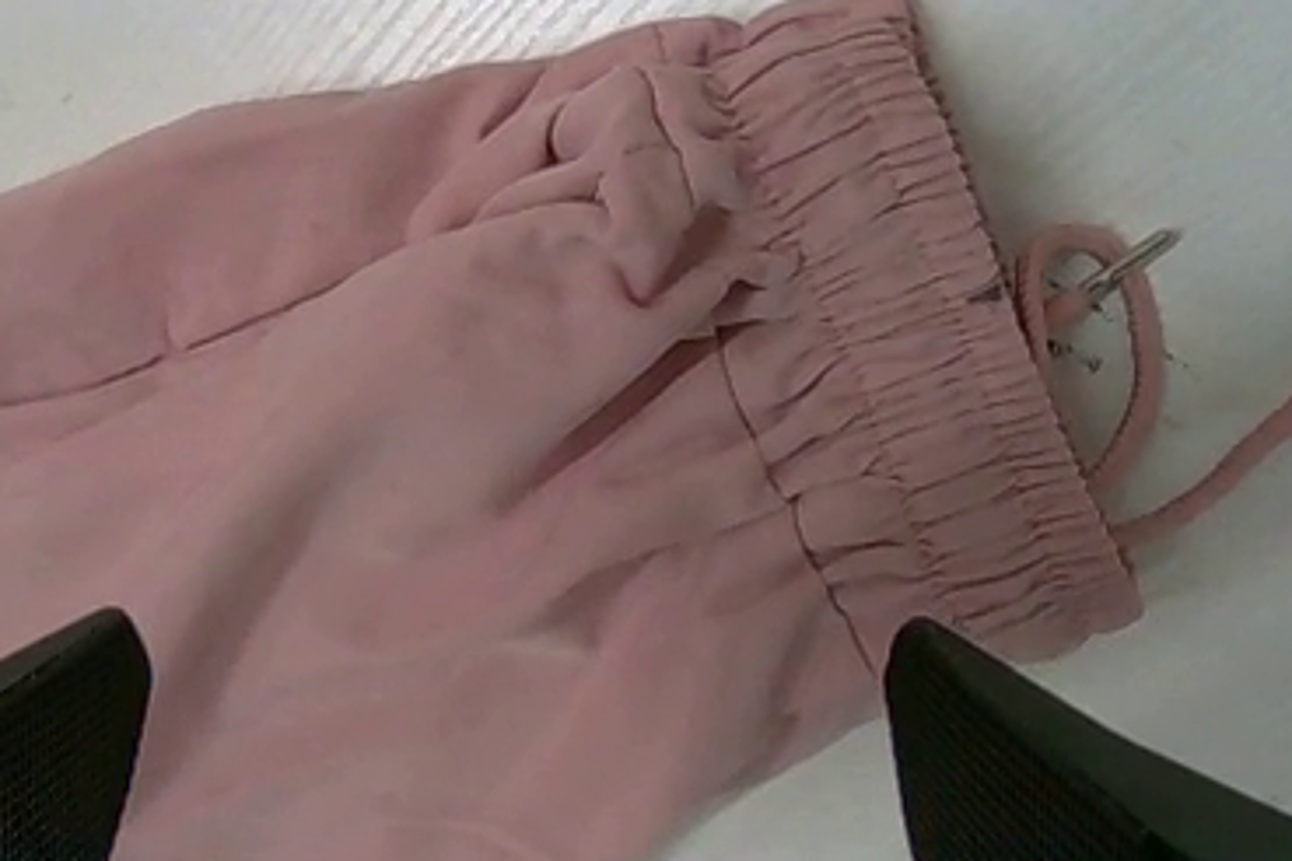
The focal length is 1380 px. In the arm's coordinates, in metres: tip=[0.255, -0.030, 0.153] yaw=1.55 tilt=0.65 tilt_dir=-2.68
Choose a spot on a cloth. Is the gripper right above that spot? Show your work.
Cloth: at (516, 432)
Where the gripper would land: (723, 413)
Gap right in the picture ≈ -0.035 m
Gap up in the picture ≈ -0.004 m
Picture right, in the arm's axes = (cos(yaw), sin(yaw)) = (cos(1.55), sin(1.55)) = (0.021, 1.000)
Picture up, in the arm's axes = (-sin(yaw), cos(yaw)) = (-1.000, 0.021)
Move = gap right × picture right + gap up × picture up = -0.035 × (0.021, 1.000) + (-0.004) × (-1.000, 0.021) = (0.003, -0.035) m
Goal = tip + move = (0.255, -0.030) + (0.003, -0.035) = (0.258, -0.065) m
Distance to move = √(0.003² + (-0.035)²) = 0.035 m
Lined up (within 0.02 m)? 0.035 ≥ 0.02, so no
